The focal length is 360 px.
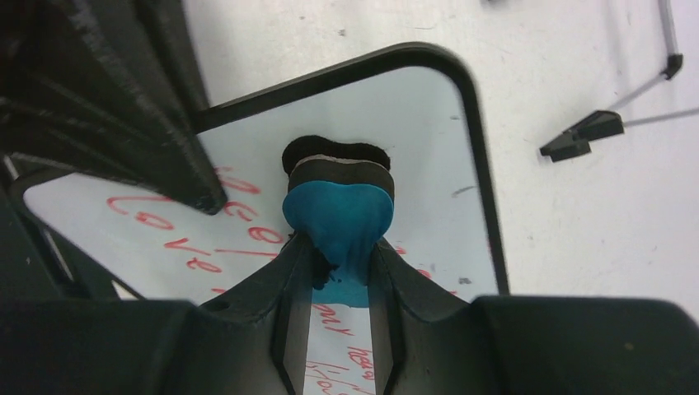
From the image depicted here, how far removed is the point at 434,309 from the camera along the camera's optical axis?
0.073m

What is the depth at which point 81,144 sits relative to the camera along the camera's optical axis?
0.124 meters

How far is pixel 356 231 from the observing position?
0.386 feet

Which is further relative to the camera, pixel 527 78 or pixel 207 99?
pixel 527 78

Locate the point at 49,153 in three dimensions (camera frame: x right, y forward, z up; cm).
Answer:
(-10.2, 12.1, 1.5)

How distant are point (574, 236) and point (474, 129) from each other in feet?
1.089

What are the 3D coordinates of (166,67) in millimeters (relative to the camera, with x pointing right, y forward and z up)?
(-59, 117, 43)

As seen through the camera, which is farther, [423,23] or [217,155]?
[423,23]

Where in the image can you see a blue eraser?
(337, 214)

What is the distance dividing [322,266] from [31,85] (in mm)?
108

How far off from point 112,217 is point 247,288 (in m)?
0.116

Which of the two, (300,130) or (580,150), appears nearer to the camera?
(300,130)

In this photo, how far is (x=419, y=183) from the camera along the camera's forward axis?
13.4 centimetres

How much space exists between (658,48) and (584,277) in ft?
0.792

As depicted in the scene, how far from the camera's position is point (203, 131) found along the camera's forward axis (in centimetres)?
12.7

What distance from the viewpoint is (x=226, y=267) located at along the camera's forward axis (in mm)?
185

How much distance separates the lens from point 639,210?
386mm

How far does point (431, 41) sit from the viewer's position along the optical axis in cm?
29.0
